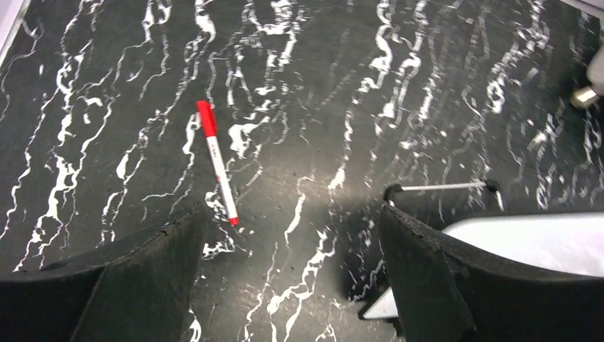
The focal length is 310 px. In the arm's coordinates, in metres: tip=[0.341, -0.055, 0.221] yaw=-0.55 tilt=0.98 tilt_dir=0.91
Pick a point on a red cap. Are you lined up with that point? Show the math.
Red cap: at (208, 121)
Spot straight below the gripper: (262, 206)
Gap right in the picture ≈ -0.062 m
Gap up in the picture ≈ 0.093 m
Picture right, in the arm's axes = (cos(yaw), sin(yaw)) = (cos(-0.55), sin(-0.55)) = (0.853, -0.523)
Picture up, in the arm's axes = (-sin(yaw), cos(yaw)) = (0.523, 0.853)
Move = gap right · picture right + gap up · picture up = -0.062 · (0.853, -0.523) + 0.093 · (0.523, 0.853) = (-0.004, 0.112) m
New position = tip + move = (0.341, -0.055) + (-0.004, 0.112) = (0.337, 0.057) m
Distance to move = √((-0.004)² + 0.112²) = 0.112 m
Lined up (within 0.02 m)? 0.112 ≥ 0.02, so no
